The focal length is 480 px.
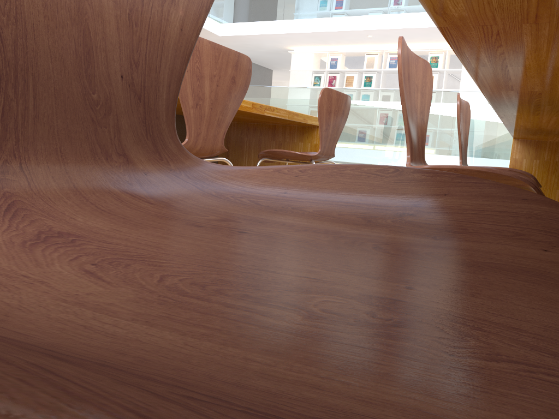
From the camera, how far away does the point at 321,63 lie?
35.2ft

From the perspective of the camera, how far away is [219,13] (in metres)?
8.88

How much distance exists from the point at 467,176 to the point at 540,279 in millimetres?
177

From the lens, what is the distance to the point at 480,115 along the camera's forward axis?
266 cm

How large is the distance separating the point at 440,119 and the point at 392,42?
6075 mm

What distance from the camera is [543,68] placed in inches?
28.0

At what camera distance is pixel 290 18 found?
8.24 meters

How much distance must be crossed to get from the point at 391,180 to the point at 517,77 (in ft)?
1.83

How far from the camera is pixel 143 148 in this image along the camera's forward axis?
0.32m

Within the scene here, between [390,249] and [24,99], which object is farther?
[24,99]

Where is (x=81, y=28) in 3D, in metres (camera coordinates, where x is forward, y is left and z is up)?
(0.28, 0.12, 0.11)

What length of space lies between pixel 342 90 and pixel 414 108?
173 cm

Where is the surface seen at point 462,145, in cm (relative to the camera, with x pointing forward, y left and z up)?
(209, -79, 27)

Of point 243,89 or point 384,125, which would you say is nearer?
point 243,89

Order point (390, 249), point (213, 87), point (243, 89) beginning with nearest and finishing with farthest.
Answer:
1. point (390, 249)
2. point (213, 87)
3. point (243, 89)

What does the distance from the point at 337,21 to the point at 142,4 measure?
802cm

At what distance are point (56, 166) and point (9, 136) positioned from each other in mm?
27

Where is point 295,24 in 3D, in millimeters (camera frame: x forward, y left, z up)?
(8080, -260, 3093)

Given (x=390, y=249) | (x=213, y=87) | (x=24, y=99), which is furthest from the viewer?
(x=213, y=87)

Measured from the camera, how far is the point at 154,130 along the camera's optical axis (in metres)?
0.33

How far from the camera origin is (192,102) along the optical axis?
1.35m

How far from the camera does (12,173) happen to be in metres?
0.24

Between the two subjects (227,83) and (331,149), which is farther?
(331,149)
